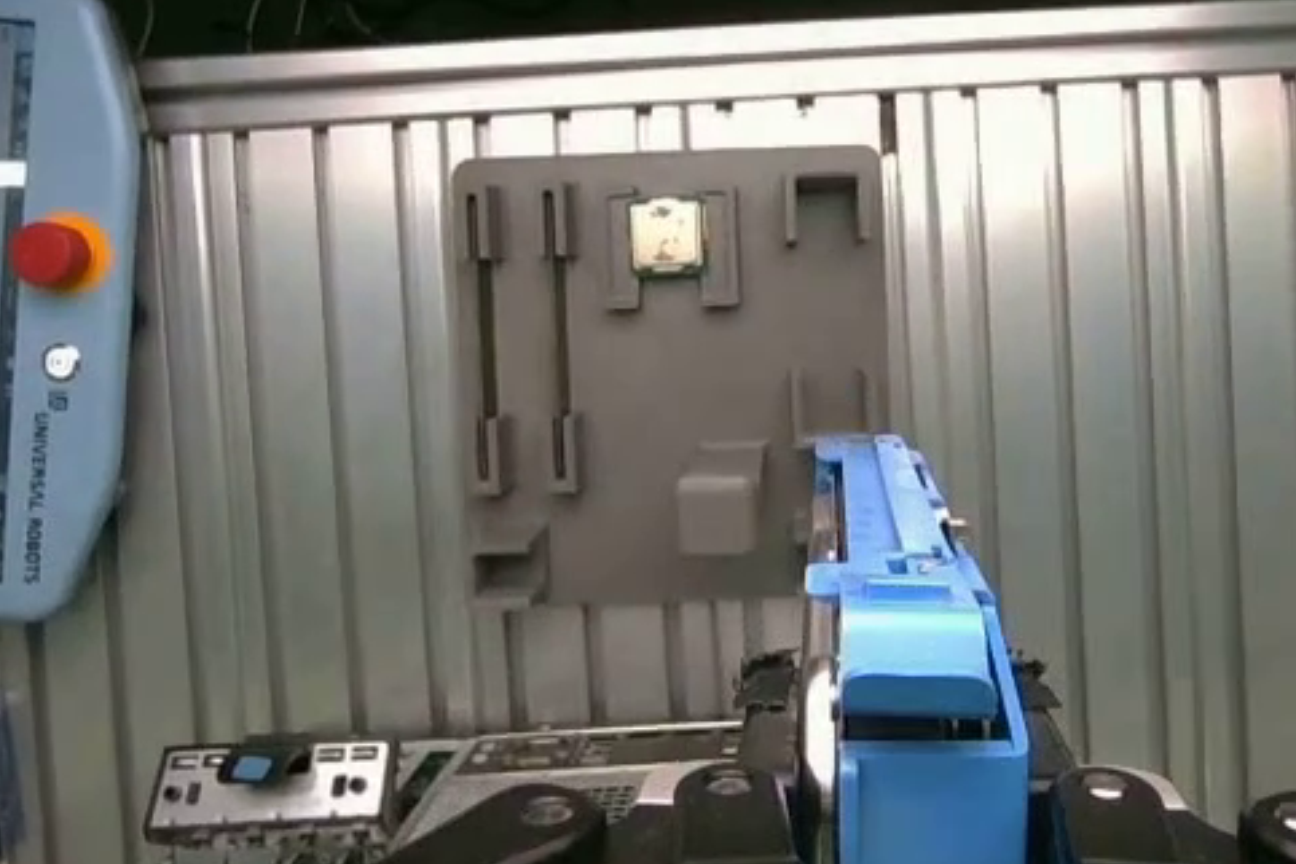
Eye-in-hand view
Hey, quick question: would the grey parts tray at (666, 374) be too wide for the gripper if the fingers open to 10 centimetres? Format: JSON
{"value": true}

The disk is the target. Does the grey parts tray at (666, 374) need to go farther from the camera or closer to it to reach it? Answer with one word. Format: JSON
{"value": "closer"}

Depth from the camera, the disk as reference: is the teach pendant farther or closer? Format: JSON
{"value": "farther"}

The teach pendant stays put; if you carried the disk there, would you move it right or left across the image? Format: JSON
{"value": "left"}

Which horizontal direction does the disk take toward the grey parts tray at (666, 374) in this image, right or left? Format: JSON
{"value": "left"}

In the image, to move the teach pendant to the disk, is the direction down or up? Format: JSON
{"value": "down"}

